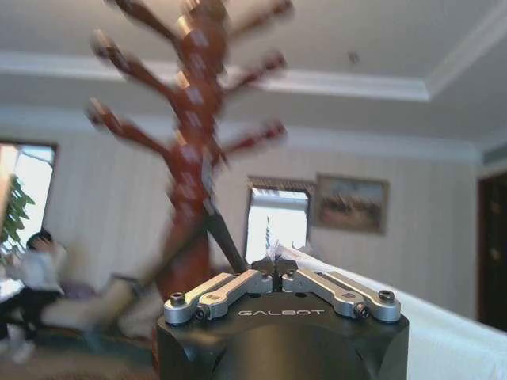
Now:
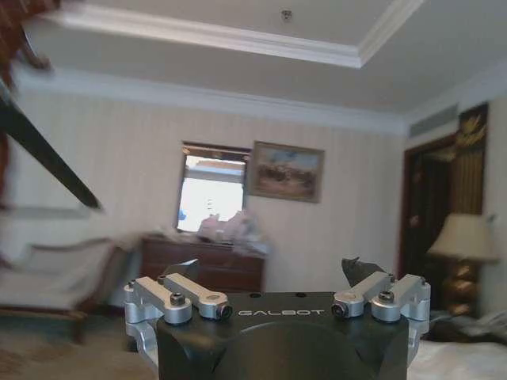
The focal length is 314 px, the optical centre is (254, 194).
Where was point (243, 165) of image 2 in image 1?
[307, 196]
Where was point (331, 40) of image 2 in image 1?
[397, 76]
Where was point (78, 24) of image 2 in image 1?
[162, 80]
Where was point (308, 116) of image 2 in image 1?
[371, 147]
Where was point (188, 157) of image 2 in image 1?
[254, 189]
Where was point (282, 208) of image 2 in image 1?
[346, 240]
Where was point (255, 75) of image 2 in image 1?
[318, 112]
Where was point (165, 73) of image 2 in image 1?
[233, 114]
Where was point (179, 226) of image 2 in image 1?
[245, 258]
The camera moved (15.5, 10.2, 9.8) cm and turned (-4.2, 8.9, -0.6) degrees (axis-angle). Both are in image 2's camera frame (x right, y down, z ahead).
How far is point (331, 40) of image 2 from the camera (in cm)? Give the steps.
Same point in image 1: (397, 76)
Lens distortion: small
With the camera's turn undone = (397, 76) rotated by (4.2, -8.9, 0.6) degrees = (346, 58)
Shift in y = 58 - 40 = 18 px
Pixels from centre = 58 - 194 = -136 px
Depth = (focal length * move down - pixels from centre * move ahead) / shift = (314 * 10.2 - (-136) * 9.8) / 18 = (3202.8 - (-1332.8)) / 18 = 4535.6 / 18 = 252.0 cm
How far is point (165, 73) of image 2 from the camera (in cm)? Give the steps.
Same point in image 1: (233, 114)
Lens distortion: small
With the camera's turn undone = (233, 114) rotated by (4.2, -8.9, 0.6) degrees = (183, 86)
Shift in x = 183 - 165 = 18 px
Pixels from centre = 183 - 254 = -71 px
Depth = (focal length * move right - pixels from centre * move ahead) / shift = (314 * 15.5 - (-71) * 9.8) / 18 = (4867 - (-695.8)) / 18 = 5562.8 / 18 = 309.0 cm
